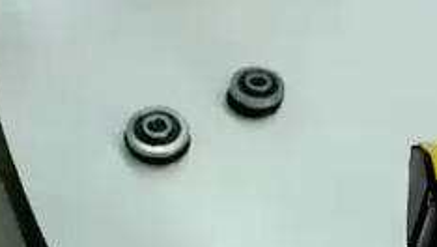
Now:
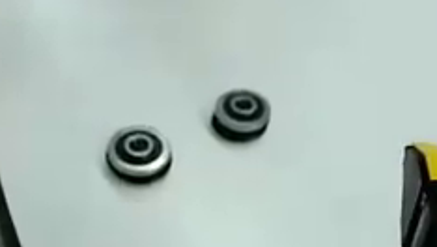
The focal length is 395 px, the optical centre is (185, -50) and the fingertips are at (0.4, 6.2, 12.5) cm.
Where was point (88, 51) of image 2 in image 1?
[96, 35]
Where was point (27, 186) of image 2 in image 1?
[46, 172]
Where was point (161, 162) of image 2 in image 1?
[180, 142]
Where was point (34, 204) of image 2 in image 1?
[53, 191]
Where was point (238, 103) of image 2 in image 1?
[252, 80]
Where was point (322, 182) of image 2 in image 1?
[337, 158]
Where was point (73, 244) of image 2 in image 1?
[96, 229]
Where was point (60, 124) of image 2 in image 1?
[74, 109]
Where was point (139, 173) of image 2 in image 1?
[158, 154]
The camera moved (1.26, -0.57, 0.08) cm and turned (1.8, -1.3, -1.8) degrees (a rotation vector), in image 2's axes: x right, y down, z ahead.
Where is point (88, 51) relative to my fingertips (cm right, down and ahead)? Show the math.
Match in image 1: (96, 35)
Lens distortion: too large to triangulate
Depth: about 35.4 cm
Right of the camera: about -9.1 cm
Down from the camera: about 9.4 cm
From the fingertips = (right, down, depth) - fingertips = (-9.1, 9.4, 35.4) - (0.4, 6.2, 12.5) = (-9.5, 3.2, 22.9) cm
If I closed now, would that point be between the fingertips? no
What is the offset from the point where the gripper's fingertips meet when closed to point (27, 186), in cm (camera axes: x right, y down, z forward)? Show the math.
Match in image 1: (46, 172)
Lens distortion: too large to triangulate
Depth: about 21.2 cm
Right of the camera: about -10.5 cm
Down from the camera: about 15.5 cm
From the fingertips = (right, down, depth) - fingertips = (-10.5, 15.5, 21.2) - (0.4, 6.2, 12.5) = (-10.9, 9.3, 8.7) cm
If I closed now, would that point be between the fingertips? no
